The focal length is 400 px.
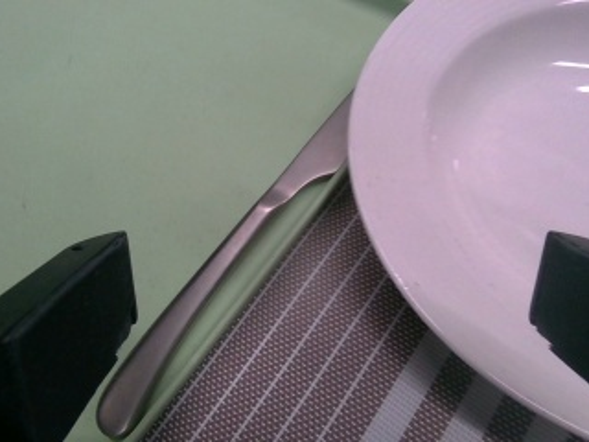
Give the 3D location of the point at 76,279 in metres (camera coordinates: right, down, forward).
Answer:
(-0.038, 0.010, 0.069)

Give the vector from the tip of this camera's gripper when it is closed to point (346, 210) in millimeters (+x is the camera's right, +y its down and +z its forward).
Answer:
(15, -11, 70)

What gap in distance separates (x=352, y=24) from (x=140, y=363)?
20.3cm

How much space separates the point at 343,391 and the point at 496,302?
6.4 centimetres

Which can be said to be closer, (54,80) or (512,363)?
(512,363)

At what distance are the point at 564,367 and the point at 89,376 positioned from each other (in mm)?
129

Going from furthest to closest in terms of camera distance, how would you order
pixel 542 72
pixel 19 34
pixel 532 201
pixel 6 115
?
pixel 19 34, pixel 6 115, pixel 542 72, pixel 532 201

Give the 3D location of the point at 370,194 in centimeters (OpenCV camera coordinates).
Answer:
(2.8, -1.0, 14.9)

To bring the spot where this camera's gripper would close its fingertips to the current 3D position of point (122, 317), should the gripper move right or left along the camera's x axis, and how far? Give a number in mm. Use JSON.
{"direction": "left", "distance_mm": 44}

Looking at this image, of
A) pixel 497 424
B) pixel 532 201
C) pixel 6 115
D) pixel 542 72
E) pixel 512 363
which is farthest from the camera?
pixel 6 115

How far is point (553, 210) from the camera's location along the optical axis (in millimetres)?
165

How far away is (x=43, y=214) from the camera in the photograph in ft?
0.646

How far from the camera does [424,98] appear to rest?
0.168 metres

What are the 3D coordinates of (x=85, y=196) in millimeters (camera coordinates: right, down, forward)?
(-104, -12, 199)

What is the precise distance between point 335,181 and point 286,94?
0.064m

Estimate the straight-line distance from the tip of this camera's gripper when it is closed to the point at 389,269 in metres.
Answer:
0.035

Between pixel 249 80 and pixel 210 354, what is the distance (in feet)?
0.467

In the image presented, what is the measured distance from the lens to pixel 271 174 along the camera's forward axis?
0.633 feet

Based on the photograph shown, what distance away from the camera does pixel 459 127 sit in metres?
0.180

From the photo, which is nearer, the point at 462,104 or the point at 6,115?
the point at 462,104

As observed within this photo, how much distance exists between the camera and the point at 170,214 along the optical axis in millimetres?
190

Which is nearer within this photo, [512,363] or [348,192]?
[512,363]

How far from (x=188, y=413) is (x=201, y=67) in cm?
17.6

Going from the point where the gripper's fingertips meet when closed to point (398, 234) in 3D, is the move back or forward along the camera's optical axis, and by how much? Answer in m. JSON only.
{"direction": "forward", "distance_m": 0.030}

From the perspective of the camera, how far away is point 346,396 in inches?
5.92

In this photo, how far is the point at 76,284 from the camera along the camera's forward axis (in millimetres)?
68

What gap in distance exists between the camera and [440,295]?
0.132m
